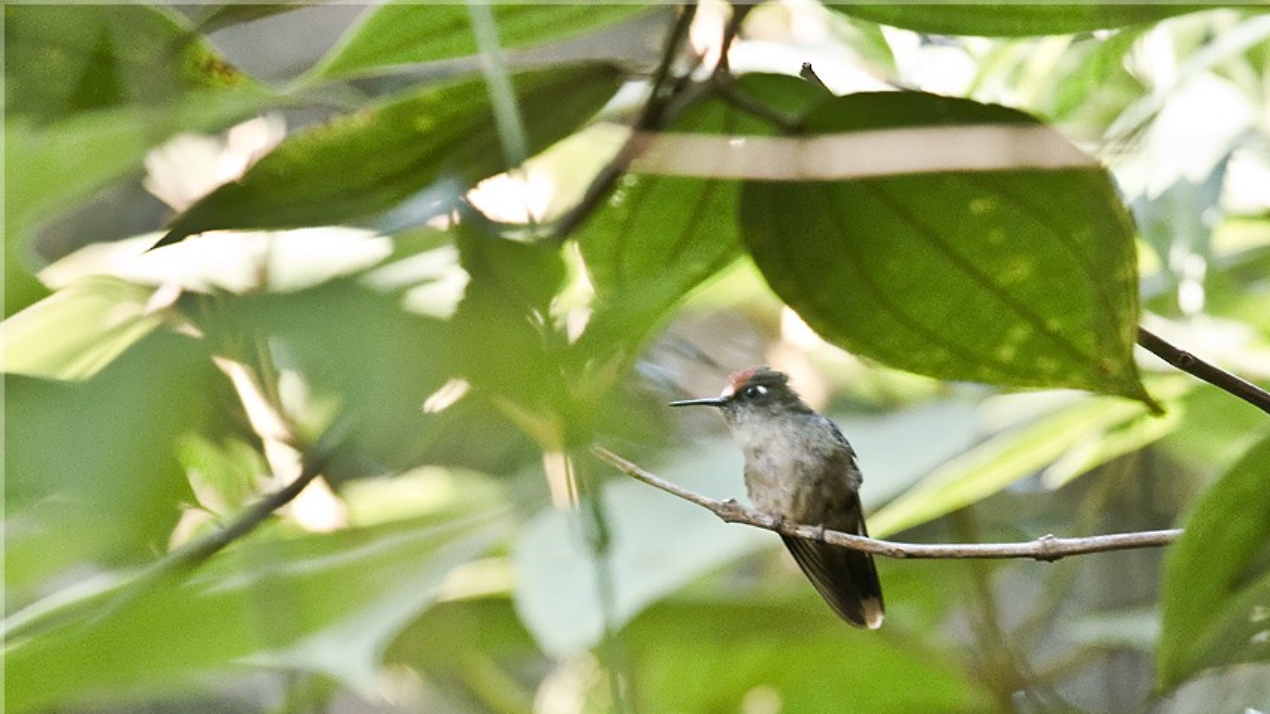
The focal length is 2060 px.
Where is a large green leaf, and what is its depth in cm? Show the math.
Pixel: (399, 153)
Opposite edges: (166, 233), (619, 81)
Size in the image = √((619 − 166)² + (233 − 81)²) = 478 px
Actual size ≈ 10.2 cm
Distance = focal length × actual size / size in the image = 2060 × 10.2 / 478 = 44.0 cm
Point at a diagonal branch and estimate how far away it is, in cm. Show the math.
Pixel: (892, 545)
Opposite edges: (592, 451), (1166, 545)
Size in the image = √((1166 − 592)² + (545 − 451)²) = 582 px
Actual size ≈ 11.8 cm
Distance = focal length × actual size / size in the image = 2060 × 11.8 / 582 = 41.8 cm
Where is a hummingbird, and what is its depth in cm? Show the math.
Pixel: (801, 484)
Opposite edges: (741, 371), (876, 628)
Size in the image = √((876 − 741)² + (628 − 371)²) = 290 px
Actual size ≈ 7.7 cm
Distance = focal length × actual size / size in the image = 2060 × 7.7 / 290 = 54.7 cm
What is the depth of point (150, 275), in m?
0.425
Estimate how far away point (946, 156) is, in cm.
43.6
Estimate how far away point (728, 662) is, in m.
0.690
